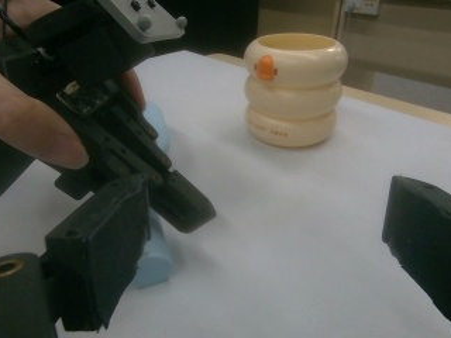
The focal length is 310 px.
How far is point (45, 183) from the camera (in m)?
0.281
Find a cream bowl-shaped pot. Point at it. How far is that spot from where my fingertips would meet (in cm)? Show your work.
Where the fingertips would meet: pixel (263, 186), depth ≈ 11.2 cm
Cream bowl-shaped pot: pixel (295, 59), depth ≈ 27.6 cm
Forward = object depth - fingertip depth = 27.6 - 11.2 = 16.4 cm
Right of the fingertips ≈ 4.2 cm
Down from the fingertips ≈ -10.5 cm
Straight-line distance = sqrt(forward^2 + right^2 + down^2) = sqrt(16.4^2 + 4.2^2 + (-10.5)^2) = 19.9 cm
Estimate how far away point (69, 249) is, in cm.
6.0
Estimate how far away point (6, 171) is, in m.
0.182
